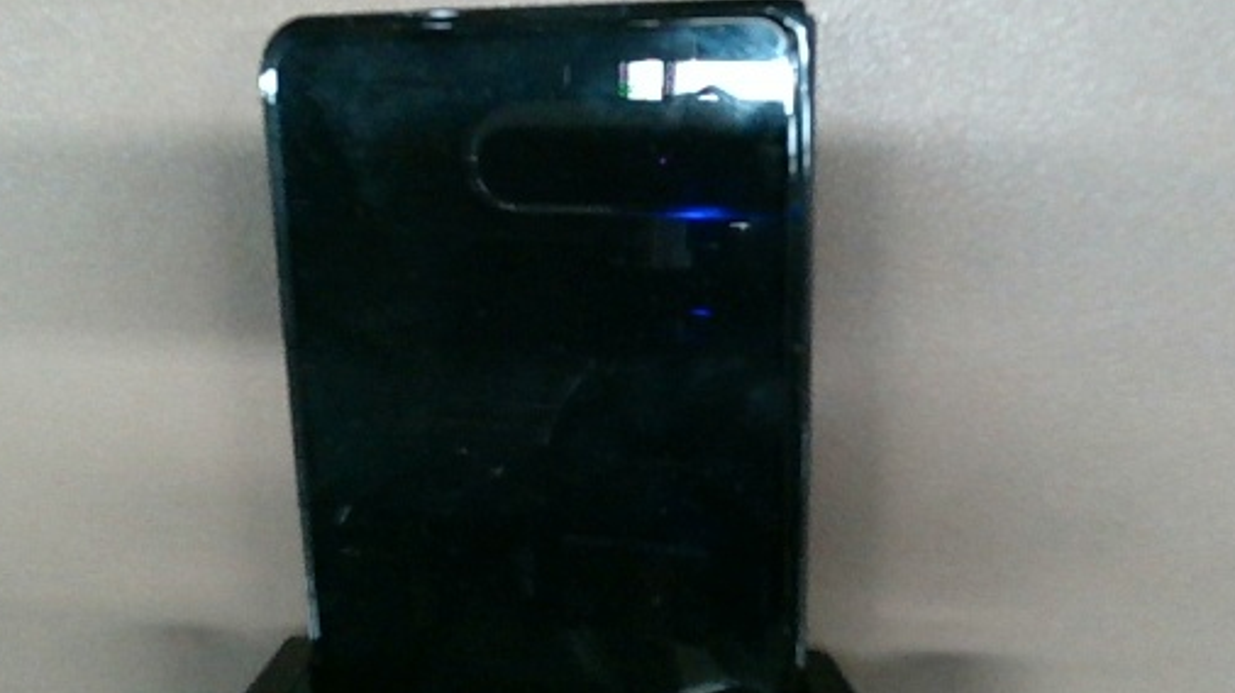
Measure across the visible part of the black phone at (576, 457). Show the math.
True span ~ 6.8 cm
Opposite edges: (298, 457), (804, 457)
Span in pixels = 804 - 298 = 506 px
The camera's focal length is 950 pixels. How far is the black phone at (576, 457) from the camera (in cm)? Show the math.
Depth = focal length * true span / span in pixels = 950 * 6.8 / 506 = 12.8 cm
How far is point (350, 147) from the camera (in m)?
0.119
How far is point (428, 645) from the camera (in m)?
0.131
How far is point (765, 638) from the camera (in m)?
0.123
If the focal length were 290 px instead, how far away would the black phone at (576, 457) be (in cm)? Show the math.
Depth = focal length * true span / span in pixels = 290 * 6.8 / 506 = 3.9 cm
